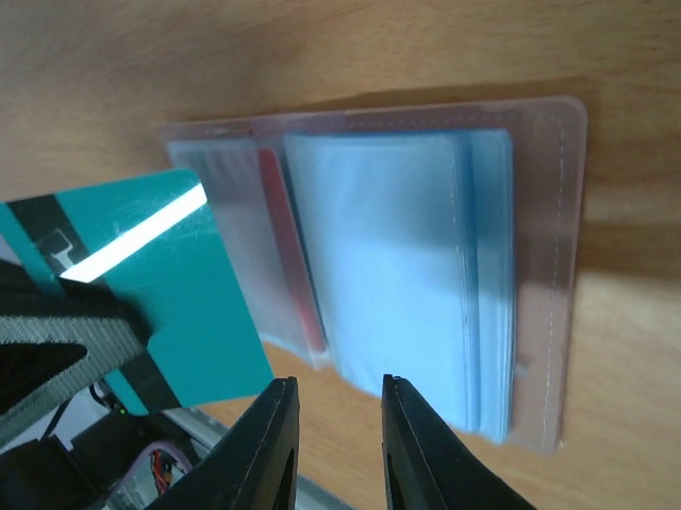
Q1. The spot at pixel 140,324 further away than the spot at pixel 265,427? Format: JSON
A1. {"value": true}

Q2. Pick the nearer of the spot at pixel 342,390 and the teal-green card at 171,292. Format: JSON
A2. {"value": "teal-green card at 171,292"}

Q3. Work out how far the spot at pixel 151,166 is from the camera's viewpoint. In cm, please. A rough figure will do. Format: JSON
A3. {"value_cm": 21}

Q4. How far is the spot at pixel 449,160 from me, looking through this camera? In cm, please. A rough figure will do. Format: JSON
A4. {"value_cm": 10}

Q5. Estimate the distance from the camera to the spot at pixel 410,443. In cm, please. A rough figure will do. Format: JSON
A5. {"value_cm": 7}

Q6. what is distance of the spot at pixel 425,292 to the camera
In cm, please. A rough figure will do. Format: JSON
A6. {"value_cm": 12}

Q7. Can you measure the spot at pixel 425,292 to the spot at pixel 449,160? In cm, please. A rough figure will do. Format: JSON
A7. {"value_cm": 4}

